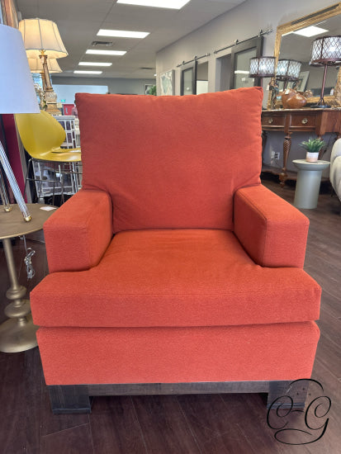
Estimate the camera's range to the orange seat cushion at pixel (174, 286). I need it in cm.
About 113.8 cm.
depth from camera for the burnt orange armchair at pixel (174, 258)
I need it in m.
The depth is 1.291 m.
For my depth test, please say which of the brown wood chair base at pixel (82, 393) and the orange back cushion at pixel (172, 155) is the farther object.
The orange back cushion is farther.
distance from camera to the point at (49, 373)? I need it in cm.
118.6 cm from the camera.
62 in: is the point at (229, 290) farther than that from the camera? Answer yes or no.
no
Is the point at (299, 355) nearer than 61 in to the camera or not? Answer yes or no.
yes
